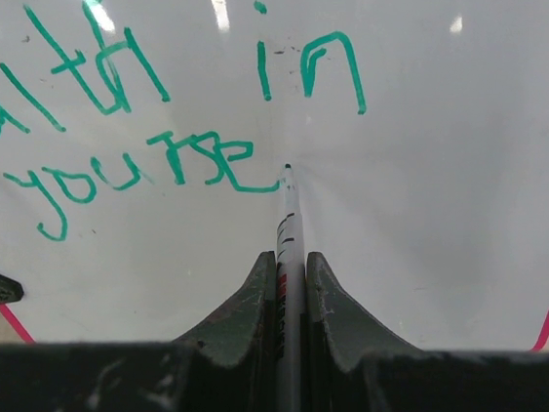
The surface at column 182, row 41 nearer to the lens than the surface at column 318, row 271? No.
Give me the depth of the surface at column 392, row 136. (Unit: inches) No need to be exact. 7 inches.
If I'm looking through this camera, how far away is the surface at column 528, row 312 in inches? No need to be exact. 10 inches.
